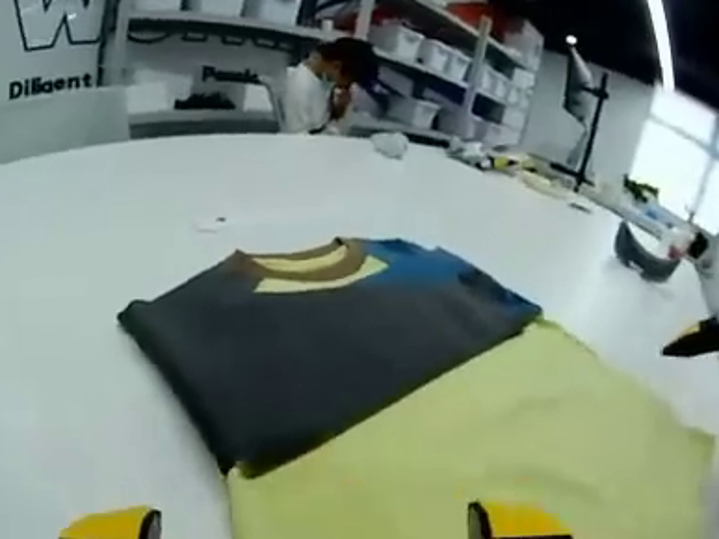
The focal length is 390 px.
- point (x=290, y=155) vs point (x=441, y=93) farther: Point (x=441, y=93)
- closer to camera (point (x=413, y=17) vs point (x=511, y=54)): Point (x=413, y=17)
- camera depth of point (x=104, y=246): 0.325 metres
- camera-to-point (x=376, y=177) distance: 0.772 metres
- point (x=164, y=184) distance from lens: 0.511 metres
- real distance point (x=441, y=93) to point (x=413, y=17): 0.952 metres
